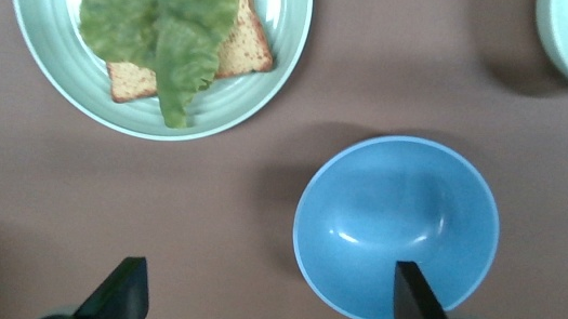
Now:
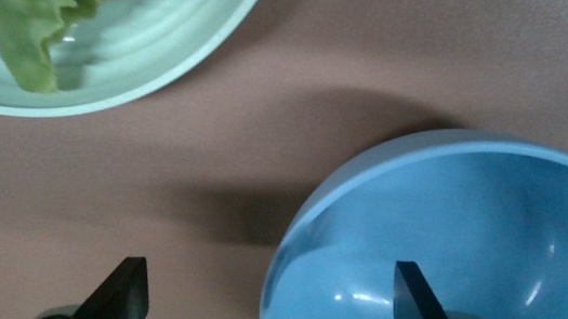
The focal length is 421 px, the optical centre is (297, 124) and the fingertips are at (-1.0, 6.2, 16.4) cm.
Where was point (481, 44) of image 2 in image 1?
[399, 95]
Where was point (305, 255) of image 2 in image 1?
[315, 202]
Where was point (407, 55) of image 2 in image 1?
[361, 102]
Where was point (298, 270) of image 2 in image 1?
[311, 211]
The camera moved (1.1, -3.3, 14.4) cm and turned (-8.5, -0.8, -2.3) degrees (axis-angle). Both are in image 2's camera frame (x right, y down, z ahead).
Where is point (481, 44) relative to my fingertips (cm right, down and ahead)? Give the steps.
Match in image 1: (399, 95)
Lens distortion: small
Corrected for the turn = (399, 95) rotated by (8.5, 0.8, 2.3) degrees = (410, 35)
Shift in x = 410 - 481 = -71 px
Pixels from centre = 410 - 297 = 113 px
Depth = (focal length * move right - pixels from centre * move ahead) / shift = (421 * 1.1 - 113 * 14.4) / (-71) = (463.1 - 1627.2) / (-71) = -1164.1 / (-71) = 16.4 cm
Right of the camera = (x - centre x) * depth / focal length = (481 - 297) * 16.4 / 421 = 7.2 cm
Down from the camera = (y - centre y) * depth / focal length = (44 - 124) * 16.4 / 421 = -3.1 cm
From the fingertips = (right, down, depth) - fingertips = (7.2, -3.1, 16.4) - (-1.0, 6.2, 16.4) = (8.2, -9.3, 0.0) cm
Is that point where the fingertips would close? no
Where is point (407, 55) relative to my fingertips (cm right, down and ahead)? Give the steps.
Match in image 1: (361, 102)
Lens distortion: small
Corrected for the turn = (361, 102) rotated by (8.5, 0.8, 2.3) degrees = (370, 41)
Shift in x = 370 - 407 = -37 px
Pixels from centre = 370 - 297 = 73 px
Depth = (focal length * move right - pixels from centre * move ahead) / shift = (421 * 1.1 - 73 * 14.4) / (-37) = (463.1 - 1051.2) / (-37) = -588.1 / (-37) = 15.9 cm
Right of the camera = (x - centre x) * depth / focal length = (407 - 297) * 15.9 / 421 = 4.2 cm
Down from the camera = (y - centre y) * depth / focal length = (55 - 124) * 15.9 / 421 = -2.6 cm
From the fingertips = (right, down, depth) - fingertips = (4.2, -2.6, 15.9) - (-1.0, 6.2, 16.4) = (5.2, -8.8, -0.5) cm
Is that point where the fingertips would close? no
